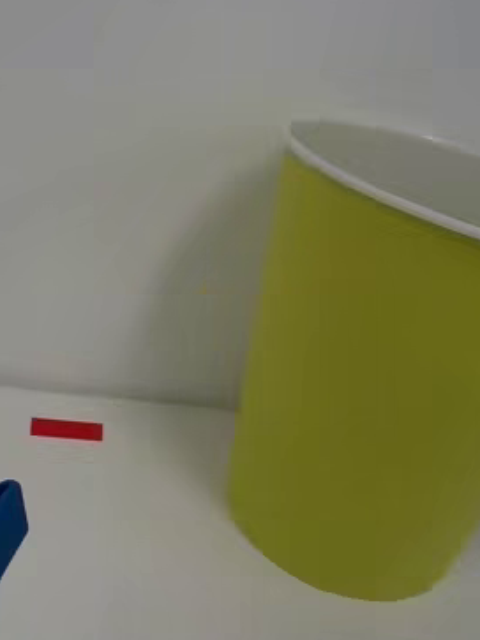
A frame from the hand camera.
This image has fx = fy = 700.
(1) Tell me the distance from the viewpoint to point (x=258, y=379). Reply in plain English.
Solution: Point (x=258, y=379) sits about 15 inches away.
(2) How far from the camera would you say point (x=7, y=512) is? Reply in plain English.
Solution: It's roughly 6 inches from the lens.
(3) Give me the range from the camera to point (x=378, y=325). Reply in plain English.
Solution: I'd estimate 12 inches.
(4) In this image, which is closer: point (x=369, y=224) or point (x=110, y=318)? Reply in plain English.
Solution: Pretty sure it's point (x=369, y=224).
(5) Point (x=373, y=226): more than 20 inches from the lens or not?
Solution: no
(6) What's the spatial distance between point (x=258, y=379) and point (x=373, y=226)? Reply in plain English.
Solution: Around 5 inches.
(7) Say the depth of point (x=332, y=37). Reply in plain English.
Solution: Depth: 16 inches.
(8) Could you tell me how far apart point (x=110, y=318) and point (x=7, y=512) really are? Reply in plain English.
Solution: Roughly 13 inches.
